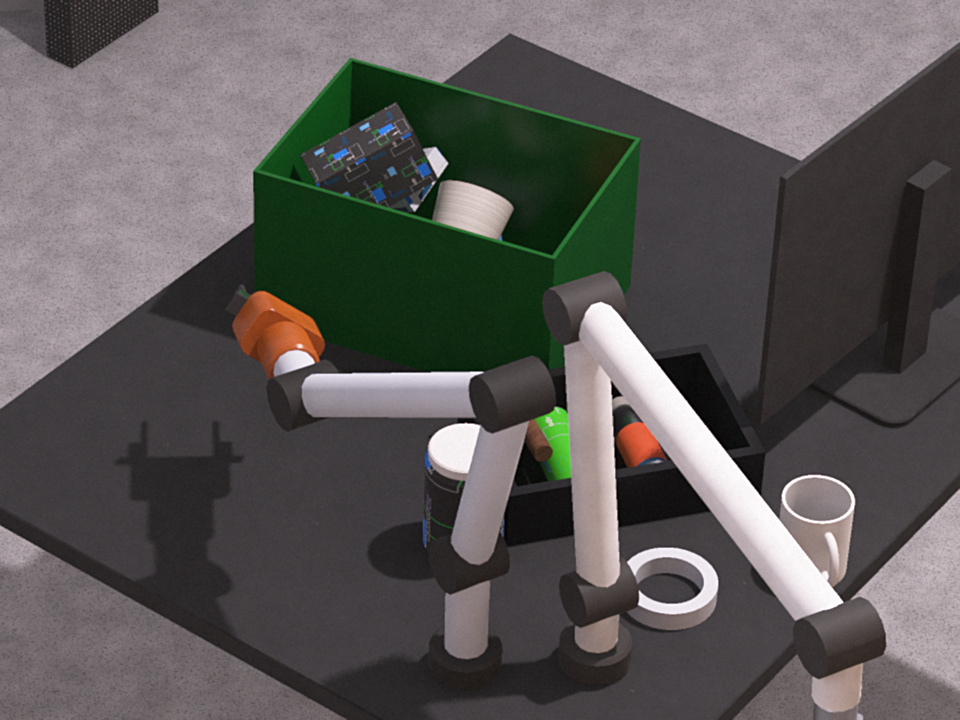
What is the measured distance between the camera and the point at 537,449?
395.8cm

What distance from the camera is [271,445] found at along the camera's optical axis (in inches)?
159.54

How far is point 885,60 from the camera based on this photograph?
604.9 centimetres

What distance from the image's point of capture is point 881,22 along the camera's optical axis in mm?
6139

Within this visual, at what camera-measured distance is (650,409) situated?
344.2cm

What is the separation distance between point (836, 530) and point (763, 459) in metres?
0.16

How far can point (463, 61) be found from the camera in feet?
19.71

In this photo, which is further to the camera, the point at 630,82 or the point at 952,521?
the point at 630,82

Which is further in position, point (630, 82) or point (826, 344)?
point (630, 82)

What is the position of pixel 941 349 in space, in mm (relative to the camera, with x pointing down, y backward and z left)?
(-13, -4209, -550)

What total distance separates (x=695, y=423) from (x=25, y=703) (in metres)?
1.65

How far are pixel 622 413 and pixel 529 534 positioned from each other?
8.29 inches

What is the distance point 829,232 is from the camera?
3914 millimetres

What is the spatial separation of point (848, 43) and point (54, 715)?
2060mm

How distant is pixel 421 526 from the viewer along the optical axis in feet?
12.97

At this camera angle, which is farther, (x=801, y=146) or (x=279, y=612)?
(x=801, y=146)

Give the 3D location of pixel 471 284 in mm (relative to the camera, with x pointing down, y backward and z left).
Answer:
(-87, -4053, 10)
